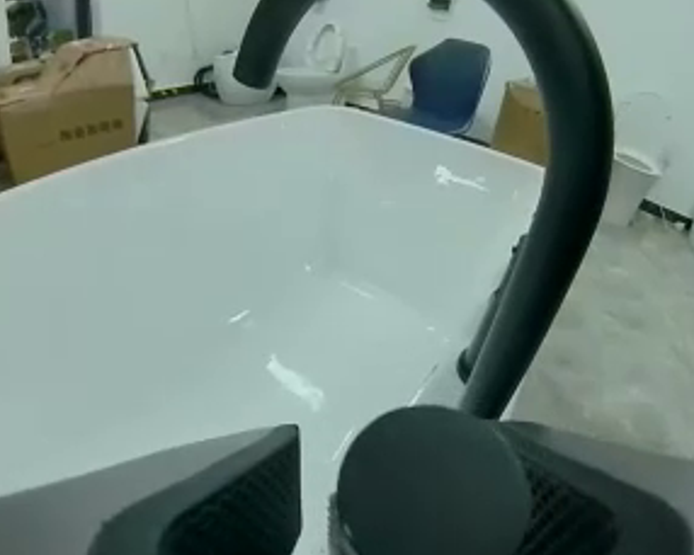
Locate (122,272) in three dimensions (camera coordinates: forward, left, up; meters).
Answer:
(0.672, 0.441, 0.005)

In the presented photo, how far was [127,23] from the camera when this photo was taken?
2.505 m

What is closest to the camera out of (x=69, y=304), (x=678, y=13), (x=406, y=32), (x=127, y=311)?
(x=69, y=304)

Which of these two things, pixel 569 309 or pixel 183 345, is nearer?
pixel 183 345

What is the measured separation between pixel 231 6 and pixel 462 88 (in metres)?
2.994

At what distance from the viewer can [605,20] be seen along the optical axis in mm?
1746

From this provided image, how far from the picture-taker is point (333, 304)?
1.033m

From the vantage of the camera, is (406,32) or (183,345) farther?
(406,32)

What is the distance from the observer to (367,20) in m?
2.669

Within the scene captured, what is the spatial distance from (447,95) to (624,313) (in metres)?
1.283

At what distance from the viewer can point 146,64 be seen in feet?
9.319

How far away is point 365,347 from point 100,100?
1921 mm

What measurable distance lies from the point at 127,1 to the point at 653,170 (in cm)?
415.1

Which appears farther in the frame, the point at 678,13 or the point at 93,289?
the point at 678,13

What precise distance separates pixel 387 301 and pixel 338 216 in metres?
0.287

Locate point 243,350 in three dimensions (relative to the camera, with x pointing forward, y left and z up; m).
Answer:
(0.884, 0.253, -0.179)

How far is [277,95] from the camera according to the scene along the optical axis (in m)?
3.323

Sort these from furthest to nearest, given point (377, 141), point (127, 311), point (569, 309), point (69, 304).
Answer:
point (569, 309) > point (377, 141) > point (127, 311) > point (69, 304)

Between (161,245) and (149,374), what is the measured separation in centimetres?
28.0

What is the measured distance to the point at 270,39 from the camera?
17.3cm

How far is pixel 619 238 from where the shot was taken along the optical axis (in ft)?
5.838

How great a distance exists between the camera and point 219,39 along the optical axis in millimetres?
3237

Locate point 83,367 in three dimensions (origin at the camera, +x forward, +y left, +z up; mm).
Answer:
(644, 519, -181)
